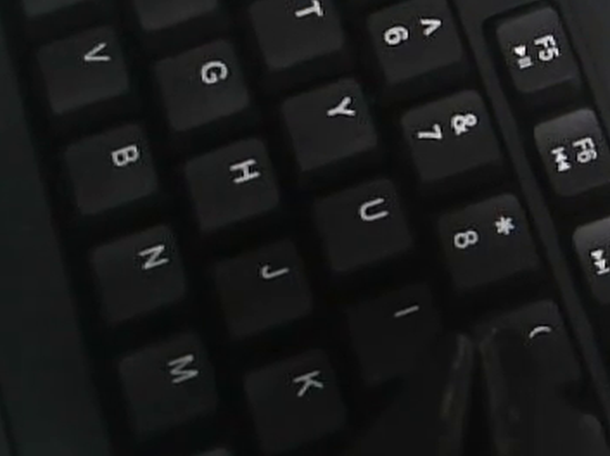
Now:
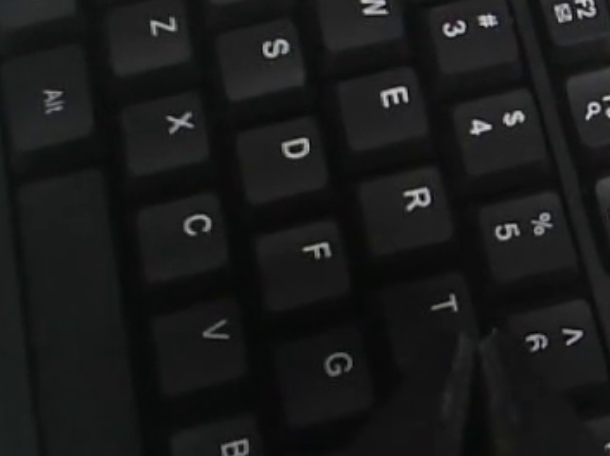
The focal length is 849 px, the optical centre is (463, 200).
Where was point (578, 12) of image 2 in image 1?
out of view
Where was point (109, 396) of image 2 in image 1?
[3, 122]
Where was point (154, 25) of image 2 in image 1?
out of view
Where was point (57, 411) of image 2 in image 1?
out of view
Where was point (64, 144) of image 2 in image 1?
out of view
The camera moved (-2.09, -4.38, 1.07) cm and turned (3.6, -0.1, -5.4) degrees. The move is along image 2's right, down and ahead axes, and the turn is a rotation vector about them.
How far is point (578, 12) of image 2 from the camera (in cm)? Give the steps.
In image 1: out of view, so can't triangulate
Estimated depth ≈ 15.2 cm
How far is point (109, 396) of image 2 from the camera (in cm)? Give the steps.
In image 1: (3, 122)
Lens distortion: small
Without the rotation = (3, 122) rotated by (-3.6, 0.1, 5.4) degrees = (14, 133)
Parallax in y = 133 - 396 = -263 px
Pixels from centre = 133 - 200 = -67 px
Depth = (focal length * move down - pixels from centre * move ahead) / parallax = (849 * (-4.38) - (-67) * 1.07) / (-263) = (-3718.62 - (-71.69)) / (-263) = -3646.93 / (-263) = 13.9 cm
